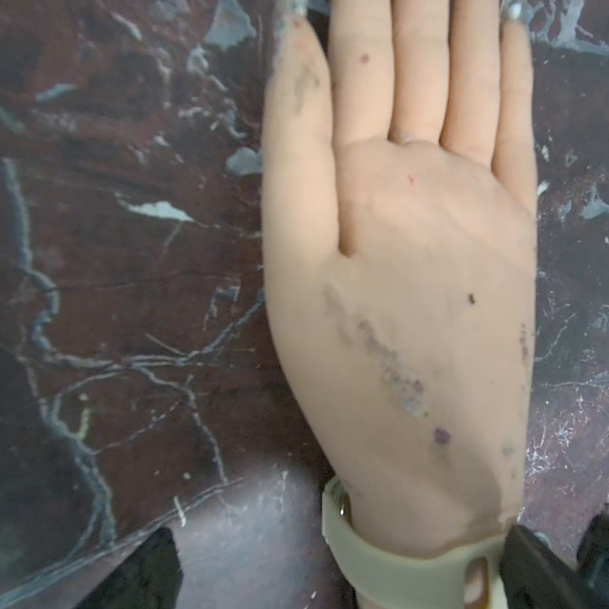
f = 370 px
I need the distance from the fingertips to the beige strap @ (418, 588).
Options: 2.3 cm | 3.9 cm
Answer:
2.3 cm
